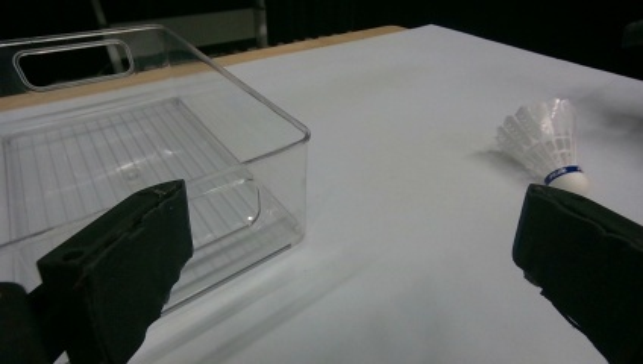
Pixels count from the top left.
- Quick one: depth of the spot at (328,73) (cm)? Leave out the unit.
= 44.5
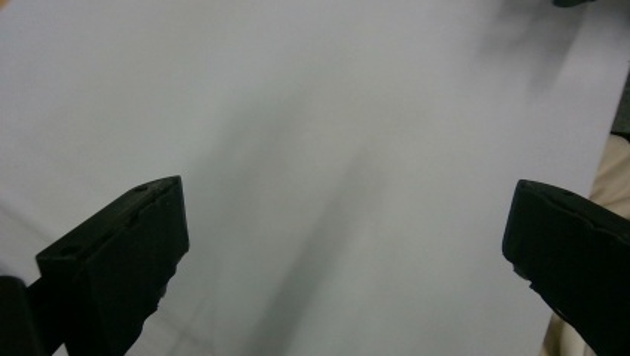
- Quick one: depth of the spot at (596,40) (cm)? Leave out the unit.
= 28.0
